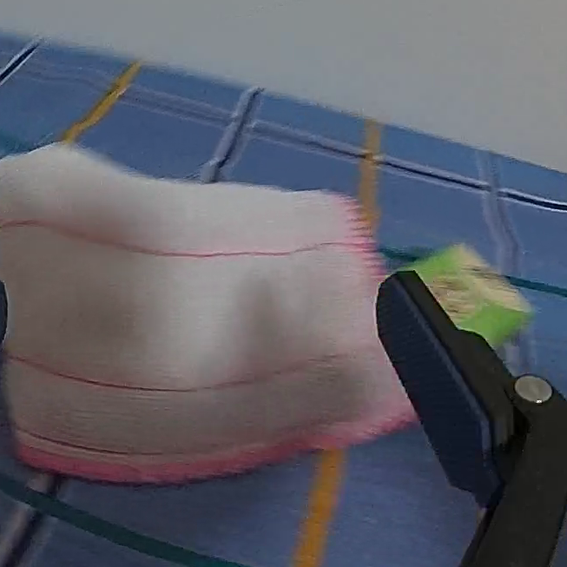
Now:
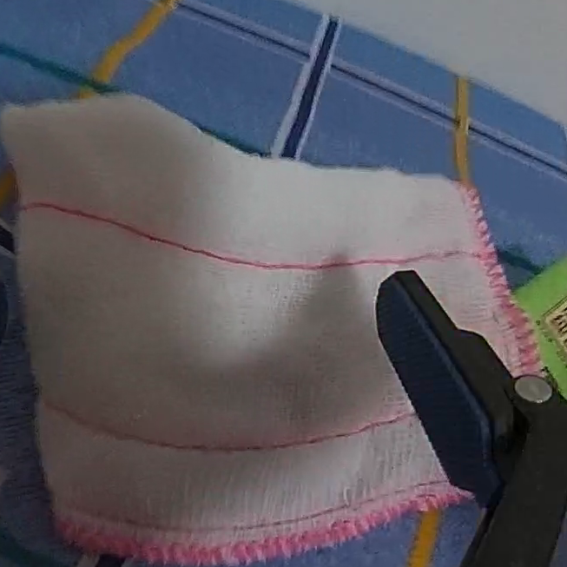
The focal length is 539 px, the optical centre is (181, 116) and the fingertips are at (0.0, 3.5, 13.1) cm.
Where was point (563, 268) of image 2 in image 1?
[447, 253]
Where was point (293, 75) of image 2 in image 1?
[217, 137]
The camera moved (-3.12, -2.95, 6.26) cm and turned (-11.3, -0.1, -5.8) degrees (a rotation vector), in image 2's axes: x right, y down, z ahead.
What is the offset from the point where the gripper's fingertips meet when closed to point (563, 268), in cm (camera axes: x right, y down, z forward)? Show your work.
In image 1: (447, 253)
Lens distortion: too large to triangulate
Estimated depth ≈ 15.7 cm
Right of the camera ≈ 14.2 cm
Down from the camera ≈ 5.7 cm
From the fingertips = (right, down, depth) − fingertips = (14.2, 5.7, 15.7) − (0.0, 3.5, 13.1) = (14.2, 2.2, 2.6) cm
If I closed now, would that point be between the fingertips? no
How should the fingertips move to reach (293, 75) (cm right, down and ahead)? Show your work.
In image 1: (217, 137)
Lens distortion: small
Corrected for the turn = (217, 137) rotated by (11.3, 0.1, 5.8) degrees = (221, 34)
Shift in x = 221 − 293 = -72 px
Pixels from centre = 221 − 181 = 40 px
Depth = (focal length × move right − pixels from centre × move ahead) ÷ shift = (539 × (-3.12) − 40 × 6.26) ÷ (-72) = (-1681.68 − 250.4) ÷ (-72) = -1932.08 ÷ (-72) = 26.8 cm
Right of the camera = (x − centre x) × depth ÷ focal length = (293 − 181) × 26.8 ÷ 539 = 5.6 cm
Down from the camera = (y − centre y) × depth ÷ focal length = (75 − 116) × 26.8 ÷ 539 = -2.0 cm
From the fingertips = (right, down, depth) − fingertips = (5.6, -2.0, 26.8) − (0.0, 3.5, 13.1) = (5.6, -5.5, 13.7) cm
If I closed now, would that point be between the fingertips? no
